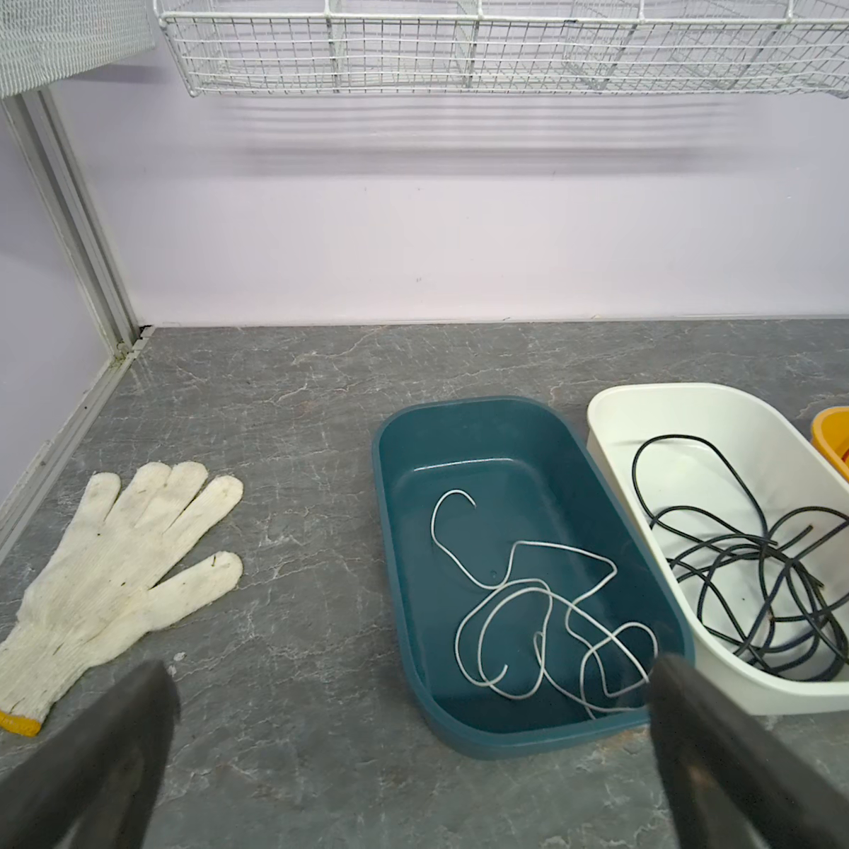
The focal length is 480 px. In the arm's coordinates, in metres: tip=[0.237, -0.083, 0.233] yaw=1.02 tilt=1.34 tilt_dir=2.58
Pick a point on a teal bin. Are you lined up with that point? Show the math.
Teal bin: at (501, 449)
Going straight down, the gripper lands: below the image
Gap right in the image ≈ 0.103 m
Gap up in the image ≈ 0.278 m
Image right, in the arm's axes = (cos(yaw), sin(yaw)) = (cos(1.02), sin(1.02)) = (0.523, 0.852)
Image up, in the arm's axes = (-sin(yaw), cos(yaw)) = (-0.852, 0.523)
Move = gap right × image right + gap up × image up = 0.103 × (0.523, 0.852) + 0.278 × (-0.852, 0.523) = (-0.183, 0.233) m
New position = tip + move = (0.237, -0.083) + (-0.183, 0.233) = (0.054, 0.150) m
Length of the move = √((-0.183)² + 0.233²) = 0.296 m
Lined up (within 0.02 m)? 0.296 ≥ 0.02, so no
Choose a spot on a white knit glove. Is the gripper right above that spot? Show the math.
White knit glove: at (91, 605)
Going straight down, the gripper lands: below the image
Gap right in the image ≈ -0.213 m
Gap up in the image ≈ 0.146 m
Image right, in the arm's axes = (cos(yaw), sin(yaw)) = (cos(1.02), sin(1.02)) = (0.523, 0.852)
Image up, in the arm's axes = (-sin(yaw), cos(yaw)) = (-0.852, 0.523)
Move = gap right × image right + gap up × image up = -0.213 × (0.523, 0.852) + 0.146 × (-0.852, 0.523) = (-0.236, -0.105) m
New position = tip + move = (0.237, -0.083) + (-0.236, -0.105) = (0.001, -0.188) m
Length of the move = √((-0.236)² + (-0.105)²) = 0.258 m
Lined up (within 0.02 m)? 0.258 ≥ 0.02, so no
